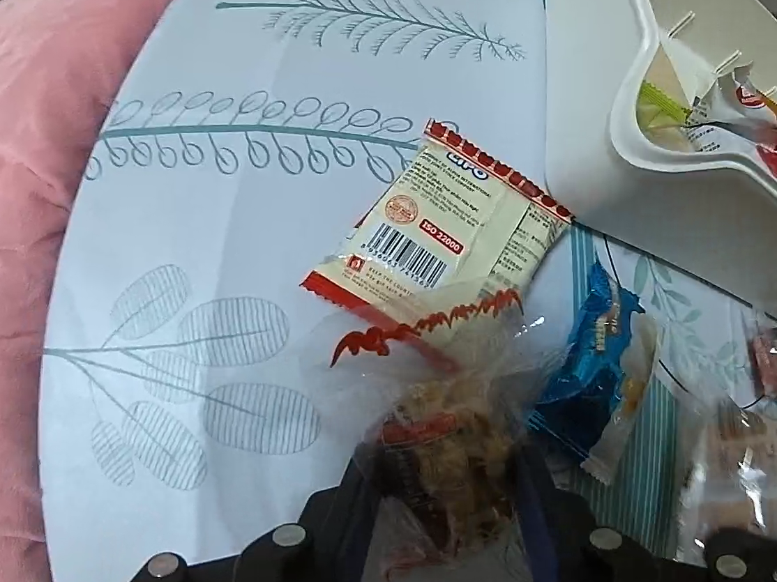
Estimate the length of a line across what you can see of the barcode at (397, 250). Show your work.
True span ≈ 2.8 cm
Edge pixels: (372, 234), (440, 279)
Span in the image = √((440 − 372)² + (279 − 234)²) = 82 px
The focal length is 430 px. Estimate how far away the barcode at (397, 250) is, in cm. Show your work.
Distance = focal length × true span ÷ span in the image = 430 × 2.8 ÷ 82 = 14.7 cm
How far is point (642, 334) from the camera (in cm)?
15.8
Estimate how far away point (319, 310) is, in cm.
13.6
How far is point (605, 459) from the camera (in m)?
0.152
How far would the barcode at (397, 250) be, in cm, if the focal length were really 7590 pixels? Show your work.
Distance = focal length × true span ÷ span in the image = 7590 × 2.8 ÷ 82 = 259.2 cm
